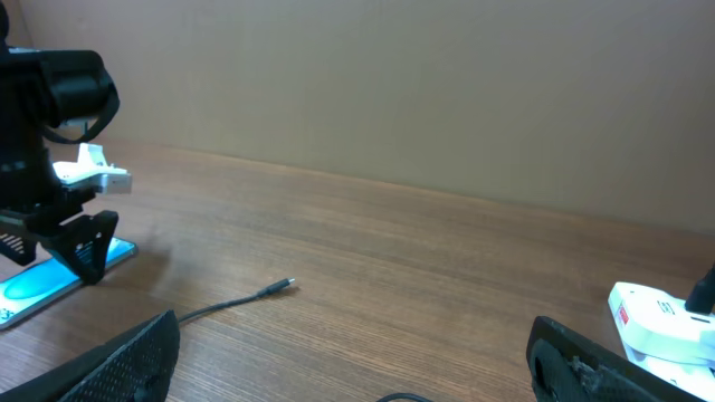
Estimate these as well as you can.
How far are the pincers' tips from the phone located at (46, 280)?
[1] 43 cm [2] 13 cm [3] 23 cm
1

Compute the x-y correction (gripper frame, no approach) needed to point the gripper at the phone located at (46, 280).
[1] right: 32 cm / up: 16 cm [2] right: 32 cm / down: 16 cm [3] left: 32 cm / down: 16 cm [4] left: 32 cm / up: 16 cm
3

